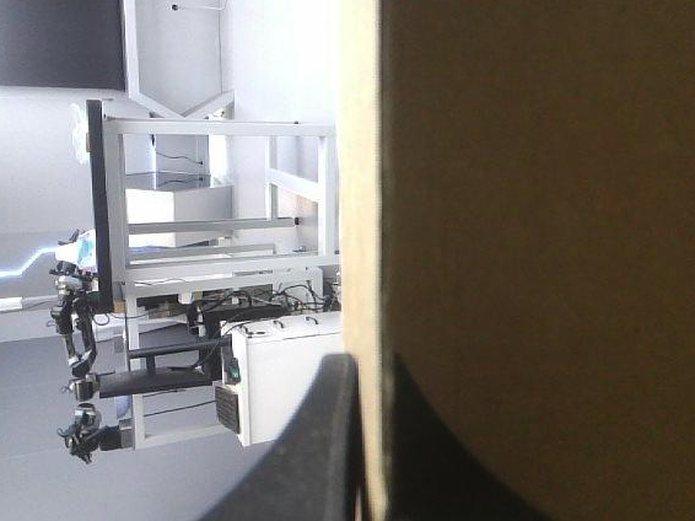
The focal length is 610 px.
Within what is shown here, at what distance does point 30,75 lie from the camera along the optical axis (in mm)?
5189

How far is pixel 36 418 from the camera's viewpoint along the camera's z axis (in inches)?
173.34

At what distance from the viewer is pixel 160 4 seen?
17.715ft

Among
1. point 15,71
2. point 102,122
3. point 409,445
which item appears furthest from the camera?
point 15,71

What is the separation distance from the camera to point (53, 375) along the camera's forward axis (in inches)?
198.85

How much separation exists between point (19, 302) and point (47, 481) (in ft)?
4.392

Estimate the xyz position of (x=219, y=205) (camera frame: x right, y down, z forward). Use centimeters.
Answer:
(-108.4, -46.4, 514.0)

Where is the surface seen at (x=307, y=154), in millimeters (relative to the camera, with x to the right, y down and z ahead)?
(-213, -570, 3229)

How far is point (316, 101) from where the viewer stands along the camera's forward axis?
128.50 inches

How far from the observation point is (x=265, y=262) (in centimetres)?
285.7

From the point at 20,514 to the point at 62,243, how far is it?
178.6 cm

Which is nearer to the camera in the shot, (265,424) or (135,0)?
(265,424)

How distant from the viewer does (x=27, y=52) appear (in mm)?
5131

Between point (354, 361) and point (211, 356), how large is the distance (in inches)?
105.78

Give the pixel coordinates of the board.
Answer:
(559, 218)

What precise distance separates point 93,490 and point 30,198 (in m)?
2.794

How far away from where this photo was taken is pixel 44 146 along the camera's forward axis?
5.298 metres
